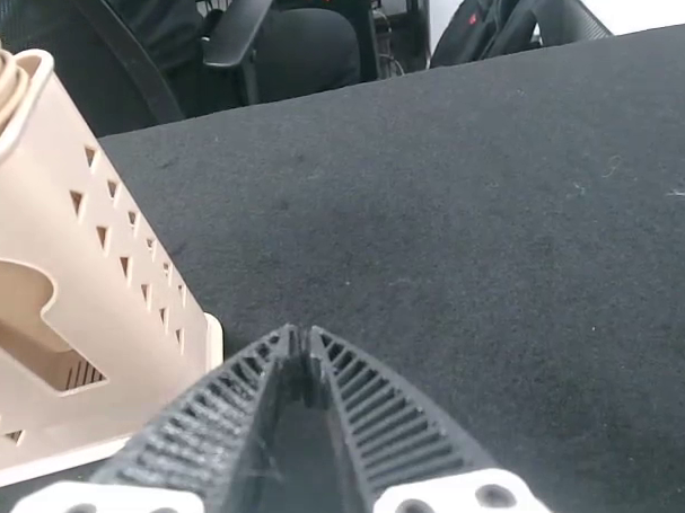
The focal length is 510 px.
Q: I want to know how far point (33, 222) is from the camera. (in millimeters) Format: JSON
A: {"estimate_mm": 146}
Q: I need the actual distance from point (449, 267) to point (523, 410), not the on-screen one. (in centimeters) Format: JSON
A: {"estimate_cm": 7.9}
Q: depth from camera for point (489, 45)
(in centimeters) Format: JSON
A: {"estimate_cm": 81.8}
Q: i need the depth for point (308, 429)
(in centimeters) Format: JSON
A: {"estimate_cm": 20.4}
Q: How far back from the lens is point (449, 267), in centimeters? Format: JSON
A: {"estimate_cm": 26.4}
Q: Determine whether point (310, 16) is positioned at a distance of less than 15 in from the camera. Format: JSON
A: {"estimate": false}
